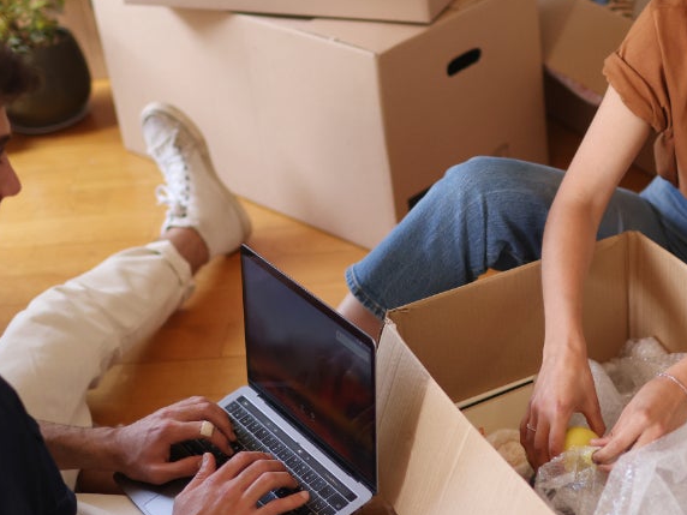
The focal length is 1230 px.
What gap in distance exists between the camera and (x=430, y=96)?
2.18 m

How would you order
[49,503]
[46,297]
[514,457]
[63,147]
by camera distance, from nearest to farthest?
1. [49,503]
2. [514,457]
3. [46,297]
4. [63,147]

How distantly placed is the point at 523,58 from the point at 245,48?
53cm

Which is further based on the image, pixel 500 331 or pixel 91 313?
pixel 91 313

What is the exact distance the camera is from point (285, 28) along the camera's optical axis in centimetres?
219

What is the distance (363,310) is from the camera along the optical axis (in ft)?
5.84

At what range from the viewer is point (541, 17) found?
97.4 inches

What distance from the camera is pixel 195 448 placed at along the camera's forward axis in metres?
1.60

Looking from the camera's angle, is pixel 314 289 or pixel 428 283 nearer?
pixel 428 283

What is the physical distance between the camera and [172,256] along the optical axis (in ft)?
6.94

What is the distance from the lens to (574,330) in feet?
4.67

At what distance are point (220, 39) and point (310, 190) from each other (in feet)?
1.08

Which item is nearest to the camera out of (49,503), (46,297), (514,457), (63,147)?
(49,503)

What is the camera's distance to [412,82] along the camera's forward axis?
83.9 inches

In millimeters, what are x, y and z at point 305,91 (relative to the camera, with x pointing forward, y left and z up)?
(2218, 67, 298)

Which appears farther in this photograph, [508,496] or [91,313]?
[91,313]

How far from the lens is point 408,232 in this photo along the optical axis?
1.69 metres

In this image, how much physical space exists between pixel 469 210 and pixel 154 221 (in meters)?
1.00

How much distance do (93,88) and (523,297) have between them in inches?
67.8

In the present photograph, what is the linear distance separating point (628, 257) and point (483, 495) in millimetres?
489

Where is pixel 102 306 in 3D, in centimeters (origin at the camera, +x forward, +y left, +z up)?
(196, 38, -8)

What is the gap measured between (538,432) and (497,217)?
33 centimetres

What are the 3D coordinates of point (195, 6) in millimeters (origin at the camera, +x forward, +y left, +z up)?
(2280, 272, 462)
